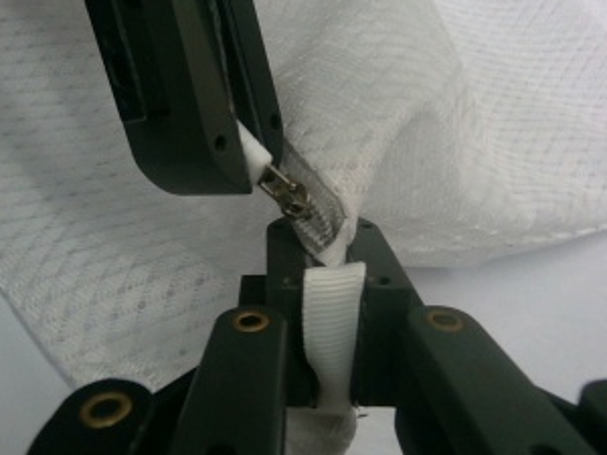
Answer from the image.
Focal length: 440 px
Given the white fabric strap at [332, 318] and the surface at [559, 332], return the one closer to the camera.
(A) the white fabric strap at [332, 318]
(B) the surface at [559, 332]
A
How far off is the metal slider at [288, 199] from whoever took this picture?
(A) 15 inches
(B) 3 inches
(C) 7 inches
B
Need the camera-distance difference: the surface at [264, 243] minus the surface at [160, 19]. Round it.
3 inches
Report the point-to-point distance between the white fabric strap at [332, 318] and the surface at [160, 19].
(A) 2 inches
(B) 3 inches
A
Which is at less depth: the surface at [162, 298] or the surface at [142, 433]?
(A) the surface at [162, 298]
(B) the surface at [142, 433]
B
